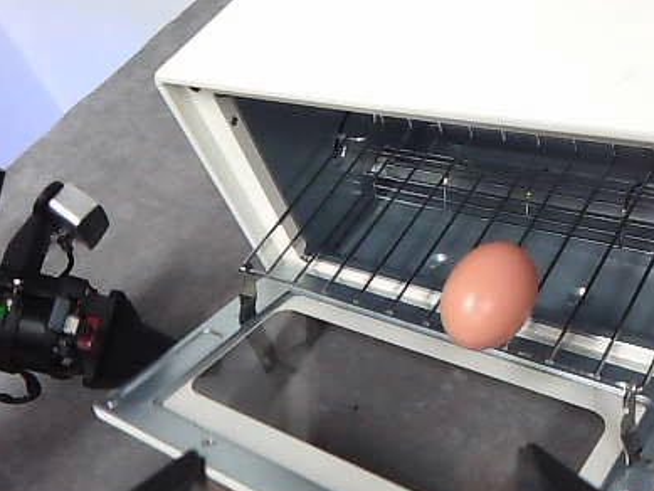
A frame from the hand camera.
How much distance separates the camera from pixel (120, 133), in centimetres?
83.0
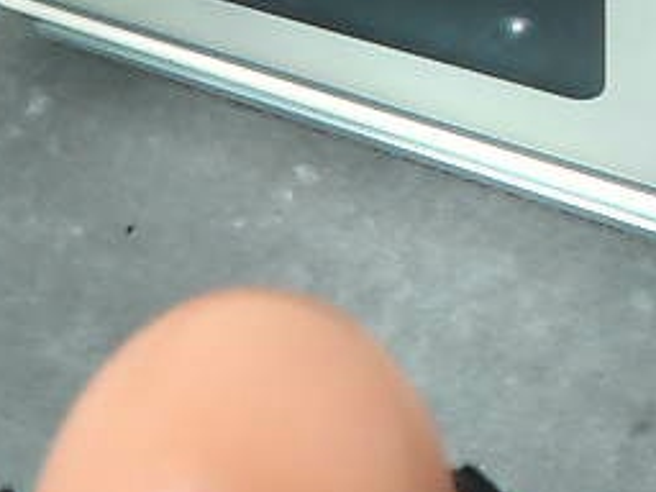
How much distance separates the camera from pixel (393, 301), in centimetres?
39.1
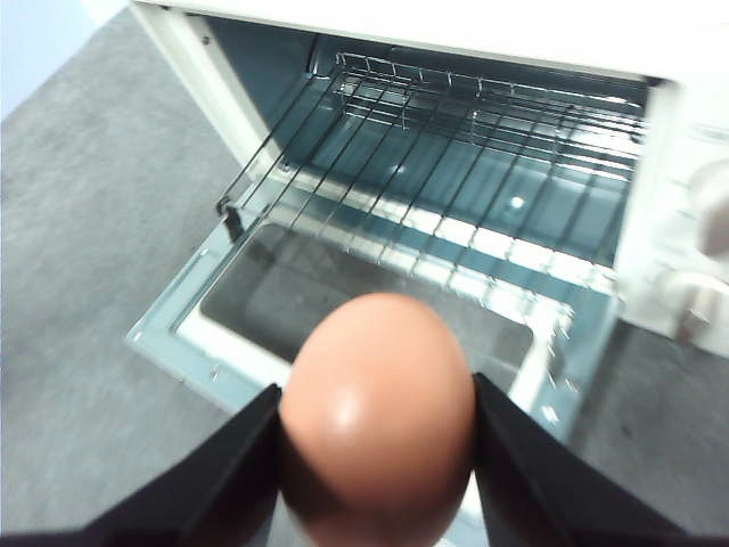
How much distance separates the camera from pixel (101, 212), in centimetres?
51.5
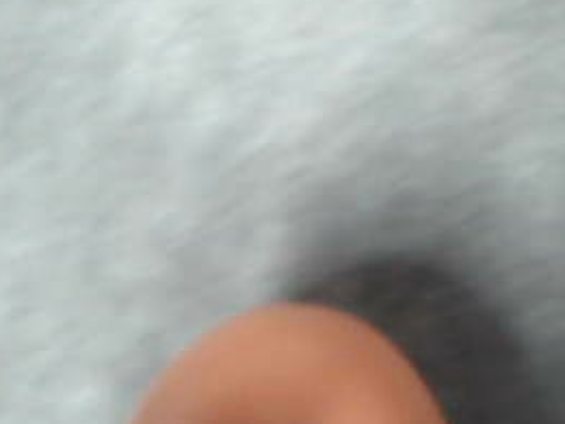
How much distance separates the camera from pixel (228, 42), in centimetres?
14.3
